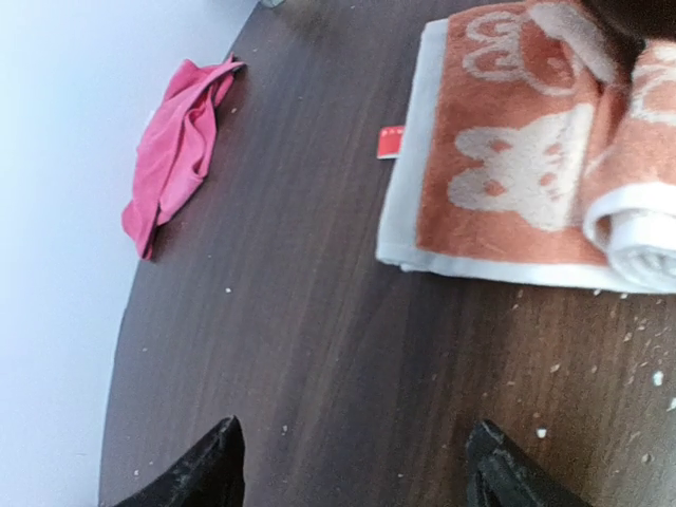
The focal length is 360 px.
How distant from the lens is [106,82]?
0.369 m

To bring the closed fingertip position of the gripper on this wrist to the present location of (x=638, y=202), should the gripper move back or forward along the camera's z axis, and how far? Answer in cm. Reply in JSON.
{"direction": "back", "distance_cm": 2.9}

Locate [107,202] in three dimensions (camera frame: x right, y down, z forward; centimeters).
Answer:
(-32.5, -8.4, 40.1)

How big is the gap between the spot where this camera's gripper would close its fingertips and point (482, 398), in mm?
51

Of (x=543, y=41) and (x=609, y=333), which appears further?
(x=543, y=41)

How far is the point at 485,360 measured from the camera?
0.117 meters

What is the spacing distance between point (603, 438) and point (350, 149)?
188mm

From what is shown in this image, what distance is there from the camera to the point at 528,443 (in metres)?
0.097

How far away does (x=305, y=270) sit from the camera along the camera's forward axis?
0.193m

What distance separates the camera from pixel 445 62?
0.476 feet

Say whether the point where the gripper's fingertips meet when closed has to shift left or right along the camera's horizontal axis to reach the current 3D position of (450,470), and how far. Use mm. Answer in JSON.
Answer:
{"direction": "right", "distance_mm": 36}

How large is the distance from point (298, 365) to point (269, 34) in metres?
0.416

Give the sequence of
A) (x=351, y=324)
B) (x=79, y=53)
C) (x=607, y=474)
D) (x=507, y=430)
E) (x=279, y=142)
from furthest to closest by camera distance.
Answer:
(x=79, y=53) → (x=279, y=142) → (x=351, y=324) → (x=507, y=430) → (x=607, y=474)

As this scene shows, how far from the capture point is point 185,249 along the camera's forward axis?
0.320 m

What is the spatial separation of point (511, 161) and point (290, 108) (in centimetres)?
20.6

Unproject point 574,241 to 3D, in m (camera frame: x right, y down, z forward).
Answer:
(0.072, -0.007, 0.098)

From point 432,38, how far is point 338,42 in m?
0.133

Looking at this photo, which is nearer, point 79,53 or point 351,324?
point 351,324

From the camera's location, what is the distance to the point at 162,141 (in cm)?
36.6

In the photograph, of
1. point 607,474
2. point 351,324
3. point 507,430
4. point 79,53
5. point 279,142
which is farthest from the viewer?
point 79,53

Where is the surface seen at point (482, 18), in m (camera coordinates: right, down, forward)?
(0.064, -0.117, 0.134)

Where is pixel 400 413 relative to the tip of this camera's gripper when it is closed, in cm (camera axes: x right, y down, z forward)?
(2.0, 0.6, 3.8)

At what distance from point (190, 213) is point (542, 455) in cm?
35.2

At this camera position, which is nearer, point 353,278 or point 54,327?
point 353,278

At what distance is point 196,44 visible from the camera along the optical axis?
1.490ft

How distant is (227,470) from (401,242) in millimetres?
105

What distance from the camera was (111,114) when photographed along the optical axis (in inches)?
15.16
